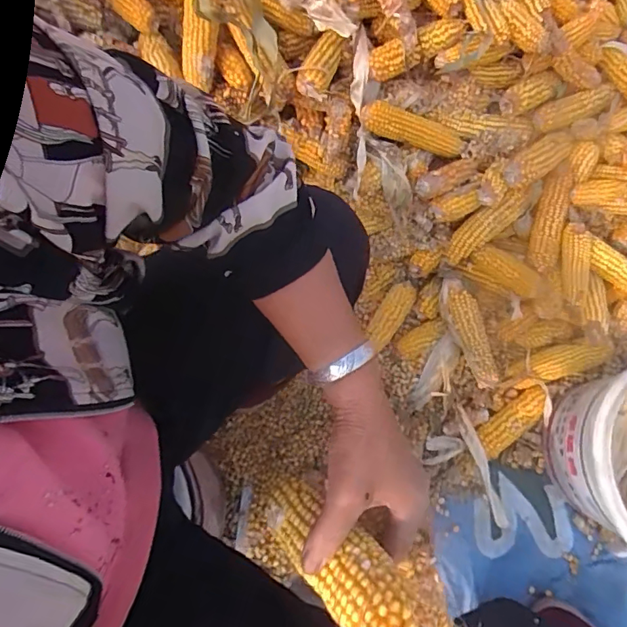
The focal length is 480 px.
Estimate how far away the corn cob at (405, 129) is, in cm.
78.5
